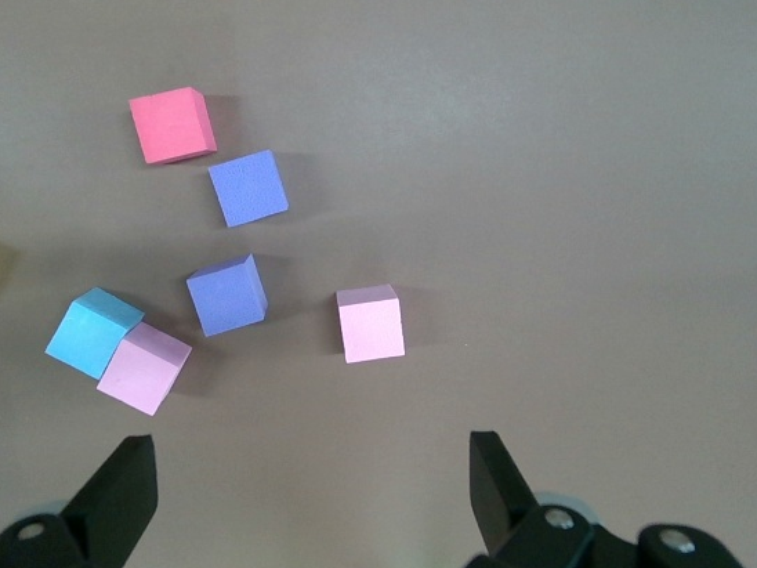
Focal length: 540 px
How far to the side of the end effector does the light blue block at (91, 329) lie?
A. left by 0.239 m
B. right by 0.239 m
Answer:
A. left by 0.239 m
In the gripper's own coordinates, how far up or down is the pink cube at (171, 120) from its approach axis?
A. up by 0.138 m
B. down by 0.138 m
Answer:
A. up by 0.138 m
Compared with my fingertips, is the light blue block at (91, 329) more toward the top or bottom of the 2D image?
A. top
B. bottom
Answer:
A. top
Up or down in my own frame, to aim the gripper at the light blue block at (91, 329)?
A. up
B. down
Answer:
B. down
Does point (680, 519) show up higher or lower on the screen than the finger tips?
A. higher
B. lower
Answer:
B. lower
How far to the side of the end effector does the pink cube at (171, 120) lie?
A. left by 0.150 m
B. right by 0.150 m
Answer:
A. left by 0.150 m
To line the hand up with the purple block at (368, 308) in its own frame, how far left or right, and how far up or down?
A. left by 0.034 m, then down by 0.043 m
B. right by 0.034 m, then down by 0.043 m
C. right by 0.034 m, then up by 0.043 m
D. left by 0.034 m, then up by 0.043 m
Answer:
B. right by 0.034 m, then down by 0.043 m
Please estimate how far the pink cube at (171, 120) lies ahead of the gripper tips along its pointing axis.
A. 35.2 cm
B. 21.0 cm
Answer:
A. 35.2 cm
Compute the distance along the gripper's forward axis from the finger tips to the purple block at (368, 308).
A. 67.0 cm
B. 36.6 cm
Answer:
B. 36.6 cm
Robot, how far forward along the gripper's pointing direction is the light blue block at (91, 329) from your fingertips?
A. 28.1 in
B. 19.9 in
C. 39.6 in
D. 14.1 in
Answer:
D. 14.1 in
